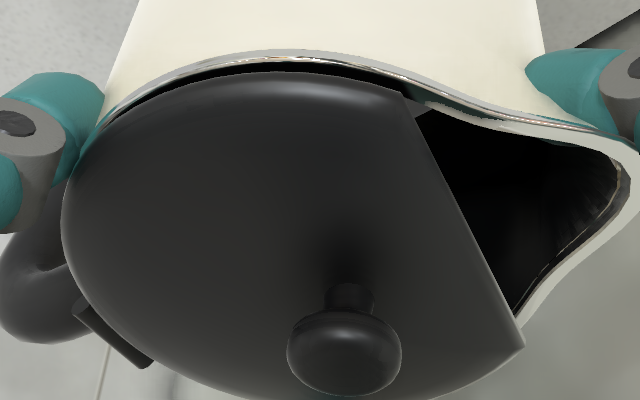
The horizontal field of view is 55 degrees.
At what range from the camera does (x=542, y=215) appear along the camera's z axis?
0.523 feet

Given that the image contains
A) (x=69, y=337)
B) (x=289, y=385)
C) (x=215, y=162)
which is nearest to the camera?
(x=215, y=162)

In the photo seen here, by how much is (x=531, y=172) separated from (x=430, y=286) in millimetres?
63

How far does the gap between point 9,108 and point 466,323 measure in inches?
4.31

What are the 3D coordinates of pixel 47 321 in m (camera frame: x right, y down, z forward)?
(-0.083, 0.037, 0.188)

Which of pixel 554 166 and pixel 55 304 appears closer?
pixel 554 166

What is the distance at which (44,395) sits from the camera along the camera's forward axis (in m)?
0.433

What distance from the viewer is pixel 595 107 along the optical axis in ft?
0.409

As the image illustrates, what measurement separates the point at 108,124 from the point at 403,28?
0.064 metres

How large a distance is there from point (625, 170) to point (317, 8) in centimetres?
7.1

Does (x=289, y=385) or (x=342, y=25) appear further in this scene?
(x=289, y=385)

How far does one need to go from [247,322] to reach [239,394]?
44mm

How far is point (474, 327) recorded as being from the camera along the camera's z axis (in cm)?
14.6

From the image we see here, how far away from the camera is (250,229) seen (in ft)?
0.416

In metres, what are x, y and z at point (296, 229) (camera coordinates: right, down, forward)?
(-0.005, 0.006, 0.125)

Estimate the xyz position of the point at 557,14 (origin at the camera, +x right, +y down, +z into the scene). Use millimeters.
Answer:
(139, -108, 358)

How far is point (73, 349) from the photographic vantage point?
1.525ft

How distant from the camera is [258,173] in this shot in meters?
0.118

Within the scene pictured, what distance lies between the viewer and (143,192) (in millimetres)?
126

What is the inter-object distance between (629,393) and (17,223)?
10.20 inches

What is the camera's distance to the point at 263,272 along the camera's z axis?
135mm

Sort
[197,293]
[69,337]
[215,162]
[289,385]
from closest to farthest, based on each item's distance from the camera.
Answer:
[215,162]
[197,293]
[289,385]
[69,337]

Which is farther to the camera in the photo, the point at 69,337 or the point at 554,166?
the point at 69,337
